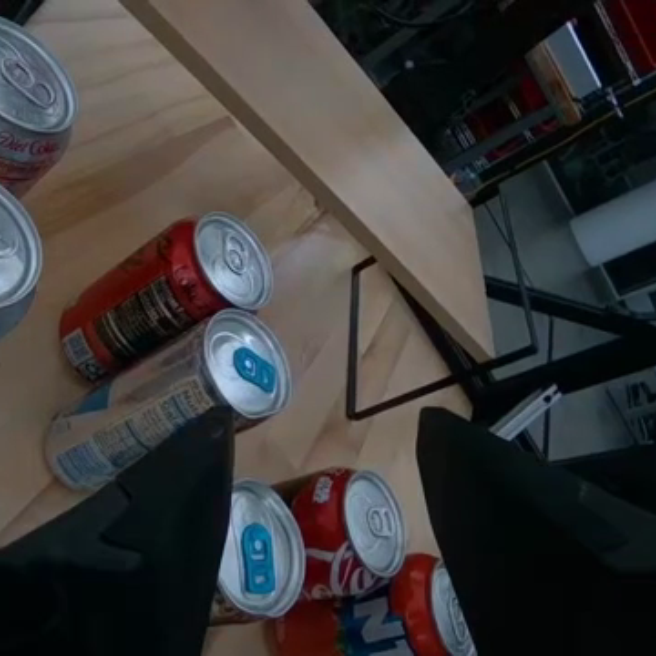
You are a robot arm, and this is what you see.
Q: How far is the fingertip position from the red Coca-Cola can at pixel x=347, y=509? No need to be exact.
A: 0.20 m.
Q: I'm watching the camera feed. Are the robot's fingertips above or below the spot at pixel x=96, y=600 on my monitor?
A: Above.
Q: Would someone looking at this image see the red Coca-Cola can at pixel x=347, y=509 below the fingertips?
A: Yes.
